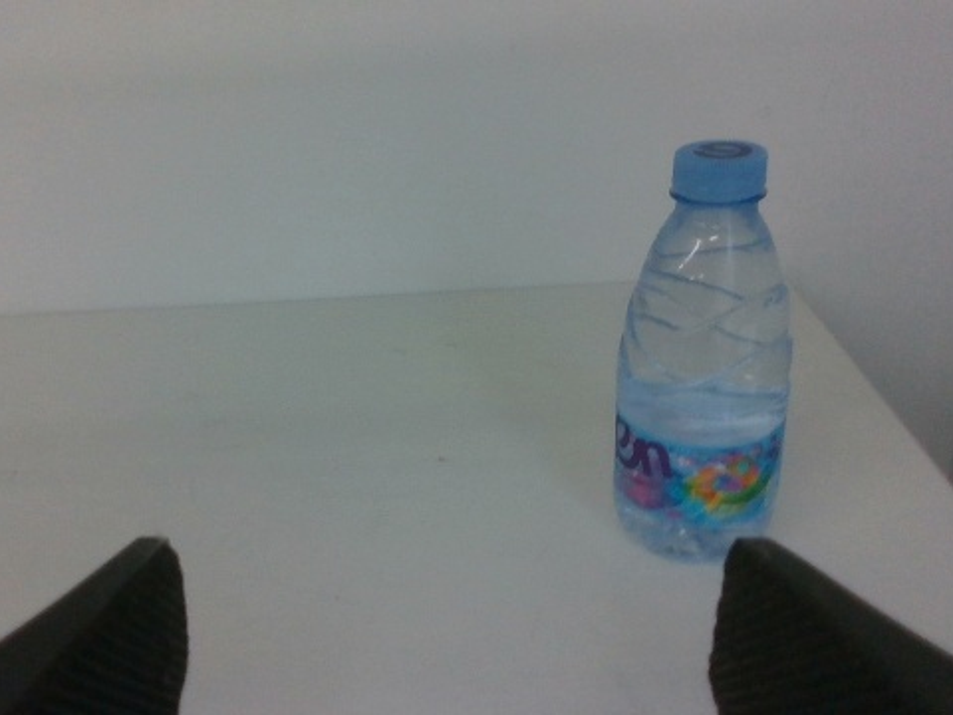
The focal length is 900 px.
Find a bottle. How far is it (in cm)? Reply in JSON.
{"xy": [707, 344], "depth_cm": 33.6}
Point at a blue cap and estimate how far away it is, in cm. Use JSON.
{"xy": [719, 165], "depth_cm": 31.3}
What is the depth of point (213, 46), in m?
0.578
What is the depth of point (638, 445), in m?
0.364
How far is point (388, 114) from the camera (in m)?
0.595
